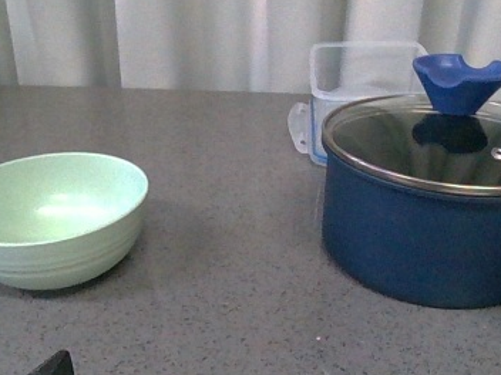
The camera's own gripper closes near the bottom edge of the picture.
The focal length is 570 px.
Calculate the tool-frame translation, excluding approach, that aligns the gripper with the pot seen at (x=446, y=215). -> 105 mm to the right, then 82 mm down
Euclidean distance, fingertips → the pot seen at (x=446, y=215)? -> 254 mm
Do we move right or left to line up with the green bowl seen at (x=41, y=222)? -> left
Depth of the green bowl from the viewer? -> 439 mm
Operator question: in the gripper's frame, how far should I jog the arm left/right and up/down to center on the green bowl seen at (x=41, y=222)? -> 170 mm to the left, then 138 mm down
